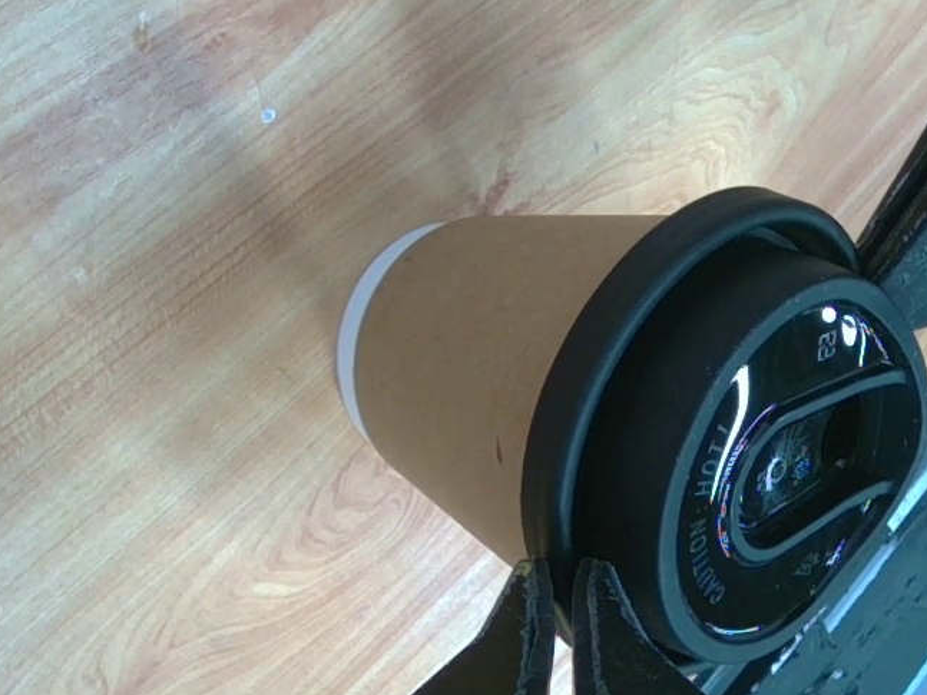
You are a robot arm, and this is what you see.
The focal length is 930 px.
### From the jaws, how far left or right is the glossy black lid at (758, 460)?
1.2 inches right.

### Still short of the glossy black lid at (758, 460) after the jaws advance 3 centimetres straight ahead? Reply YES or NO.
NO.

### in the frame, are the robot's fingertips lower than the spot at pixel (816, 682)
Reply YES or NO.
NO.

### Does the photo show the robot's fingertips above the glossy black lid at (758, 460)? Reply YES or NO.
NO.

